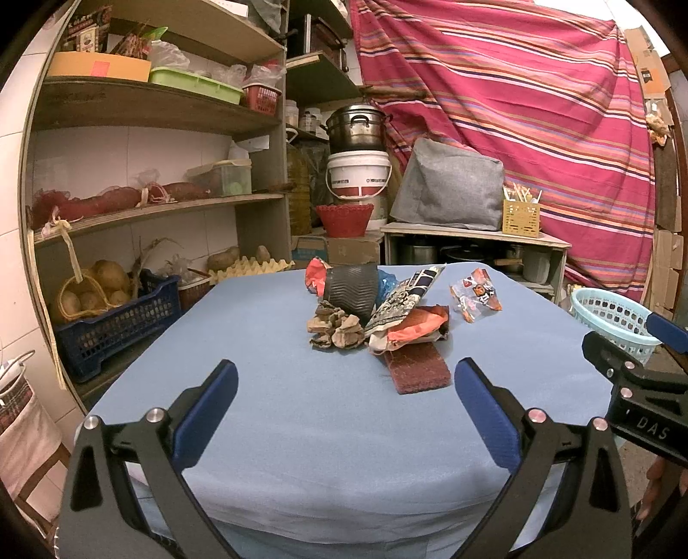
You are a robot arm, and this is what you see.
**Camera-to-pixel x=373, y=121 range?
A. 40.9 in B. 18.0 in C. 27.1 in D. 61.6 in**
A

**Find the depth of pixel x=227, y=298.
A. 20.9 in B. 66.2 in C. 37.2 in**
A

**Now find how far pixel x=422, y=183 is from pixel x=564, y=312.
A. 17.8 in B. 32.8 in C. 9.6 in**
B

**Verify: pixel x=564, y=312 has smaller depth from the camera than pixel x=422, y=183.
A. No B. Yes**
B

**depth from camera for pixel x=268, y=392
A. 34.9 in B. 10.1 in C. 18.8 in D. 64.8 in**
B

